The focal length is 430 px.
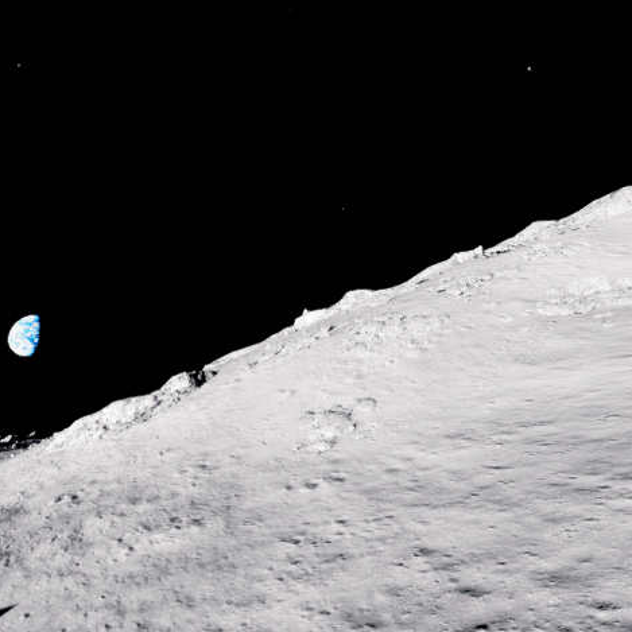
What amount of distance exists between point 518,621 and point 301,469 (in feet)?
39.8

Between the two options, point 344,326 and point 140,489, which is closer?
point 140,489

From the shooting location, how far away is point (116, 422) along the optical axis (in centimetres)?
3591

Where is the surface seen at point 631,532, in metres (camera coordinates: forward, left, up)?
(9.96, -6.56, -4.49)

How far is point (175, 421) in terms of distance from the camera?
33.4 m

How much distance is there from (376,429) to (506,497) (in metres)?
9.02

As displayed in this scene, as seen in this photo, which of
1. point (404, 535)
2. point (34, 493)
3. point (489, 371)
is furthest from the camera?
point (34, 493)

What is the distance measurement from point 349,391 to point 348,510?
1210 cm

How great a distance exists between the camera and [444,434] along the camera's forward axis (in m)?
19.1

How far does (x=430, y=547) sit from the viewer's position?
11.7m

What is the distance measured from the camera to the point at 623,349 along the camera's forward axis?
2198 cm

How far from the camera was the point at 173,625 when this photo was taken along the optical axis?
37.8 feet

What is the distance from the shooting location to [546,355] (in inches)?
946

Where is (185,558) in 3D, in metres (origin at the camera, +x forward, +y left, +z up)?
(15.04, 4.46, -8.11)

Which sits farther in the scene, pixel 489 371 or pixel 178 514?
pixel 489 371

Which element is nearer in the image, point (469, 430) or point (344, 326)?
point (469, 430)

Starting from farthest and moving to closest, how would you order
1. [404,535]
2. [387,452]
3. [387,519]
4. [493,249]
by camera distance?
1. [493,249]
2. [387,452]
3. [387,519]
4. [404,535]

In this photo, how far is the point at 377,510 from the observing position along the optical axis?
14.5 metres

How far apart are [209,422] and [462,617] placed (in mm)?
23489

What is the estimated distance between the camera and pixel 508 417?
18.8m

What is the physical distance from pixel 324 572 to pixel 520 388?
44.4ft

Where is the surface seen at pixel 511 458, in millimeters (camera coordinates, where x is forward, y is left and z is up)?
(15180, -6375, -4642)

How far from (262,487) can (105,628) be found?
781 cm
